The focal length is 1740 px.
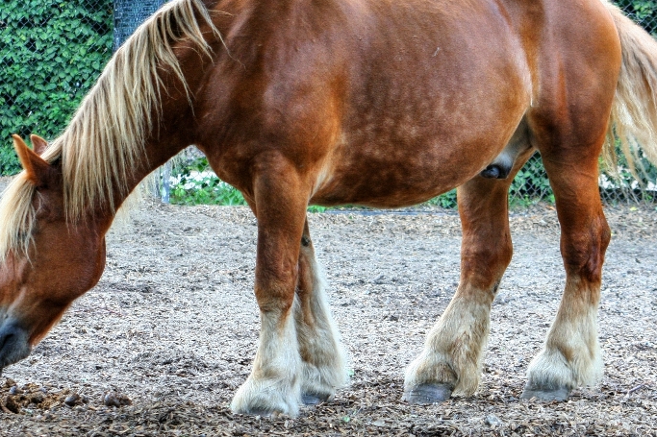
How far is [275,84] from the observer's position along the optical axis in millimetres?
6530

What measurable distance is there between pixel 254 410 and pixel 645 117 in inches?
119

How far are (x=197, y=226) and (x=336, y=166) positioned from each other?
1028 centimetres

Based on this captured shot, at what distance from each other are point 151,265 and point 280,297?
7.44 metres

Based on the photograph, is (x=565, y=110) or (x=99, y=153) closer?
(x=99, y=153)

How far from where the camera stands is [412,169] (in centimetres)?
724

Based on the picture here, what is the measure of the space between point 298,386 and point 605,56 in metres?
2.32

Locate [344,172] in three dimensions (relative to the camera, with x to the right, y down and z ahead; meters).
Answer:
(0.07, -0.19, 7.11)

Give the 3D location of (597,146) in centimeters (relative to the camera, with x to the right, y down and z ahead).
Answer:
(127, -34, 819)

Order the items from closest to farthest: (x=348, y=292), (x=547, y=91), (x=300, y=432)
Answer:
1. (x=300, y=432)
2. (x=547, y=91)
3. (x=348, y=292)

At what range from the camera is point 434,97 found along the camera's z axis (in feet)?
23.6

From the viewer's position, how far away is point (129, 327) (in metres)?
10.5

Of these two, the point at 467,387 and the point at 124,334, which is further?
the point at 124,334

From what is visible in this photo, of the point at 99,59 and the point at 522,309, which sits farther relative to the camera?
the point at 99,59

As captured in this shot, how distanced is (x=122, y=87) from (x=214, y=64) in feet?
1.21

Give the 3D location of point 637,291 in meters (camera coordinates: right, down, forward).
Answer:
(2.32, 0.55, 13.10)

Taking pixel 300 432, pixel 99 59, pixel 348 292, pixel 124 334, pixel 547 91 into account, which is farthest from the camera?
pixel 99 59

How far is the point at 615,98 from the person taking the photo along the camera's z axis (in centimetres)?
879

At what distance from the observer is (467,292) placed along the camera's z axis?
8.37 meters

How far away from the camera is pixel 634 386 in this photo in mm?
8352

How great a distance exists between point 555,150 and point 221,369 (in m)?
2.07

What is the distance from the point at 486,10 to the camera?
776 cm

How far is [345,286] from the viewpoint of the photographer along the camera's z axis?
43.3ft
